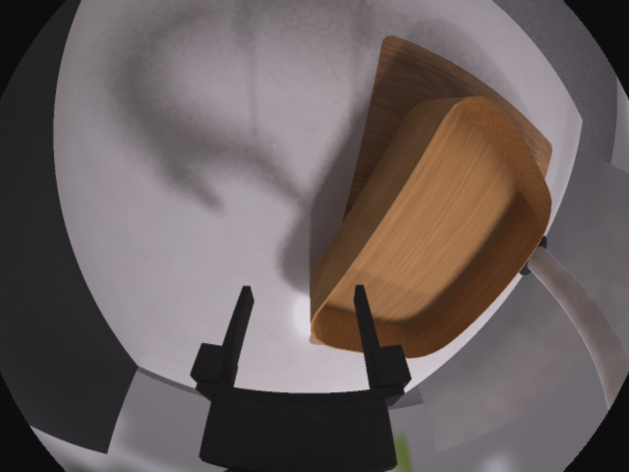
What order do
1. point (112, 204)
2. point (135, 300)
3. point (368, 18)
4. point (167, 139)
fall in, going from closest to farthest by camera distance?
point (368, 18)
point (167, 139)
point (112, 204)
point (135, 300)

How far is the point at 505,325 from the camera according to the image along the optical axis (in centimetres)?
42.6

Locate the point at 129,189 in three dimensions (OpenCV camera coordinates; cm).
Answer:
(-23.2, -5.8, 19.1)

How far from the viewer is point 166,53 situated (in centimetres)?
12.2

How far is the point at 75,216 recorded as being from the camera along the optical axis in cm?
19.9

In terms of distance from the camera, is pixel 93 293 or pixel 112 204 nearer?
pixel 112 204

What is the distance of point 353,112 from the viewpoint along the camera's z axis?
17.0 centimetres

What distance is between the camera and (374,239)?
0.232 m

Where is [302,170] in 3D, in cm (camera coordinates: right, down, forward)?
(-1.2, -6.2, 19.6)

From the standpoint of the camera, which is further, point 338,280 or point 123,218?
point 123,218

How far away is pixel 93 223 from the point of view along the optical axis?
0.209 meters

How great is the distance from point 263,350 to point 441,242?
1.126 ft

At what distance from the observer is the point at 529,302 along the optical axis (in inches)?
14.42

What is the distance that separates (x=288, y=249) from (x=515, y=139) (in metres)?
0.269

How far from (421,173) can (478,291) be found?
206 mm

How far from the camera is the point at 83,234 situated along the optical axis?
216 mm

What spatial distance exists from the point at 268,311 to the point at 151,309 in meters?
0.236
